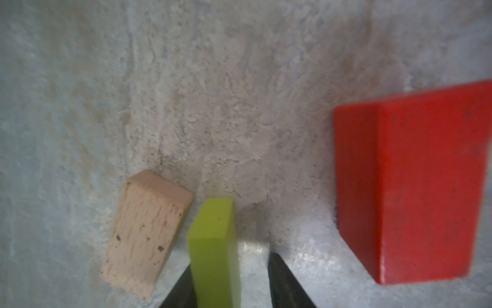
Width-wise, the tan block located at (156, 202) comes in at 2.9 cm.
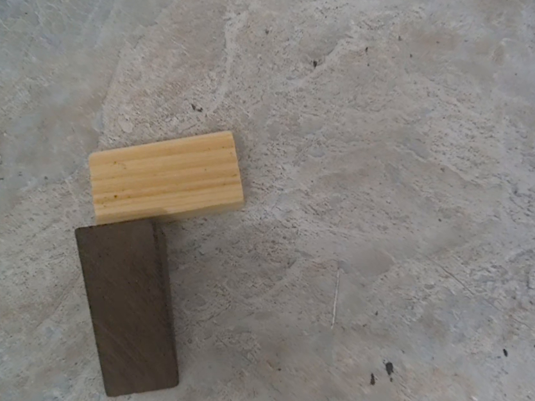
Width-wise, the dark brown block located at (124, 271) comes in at 3.0 cm.
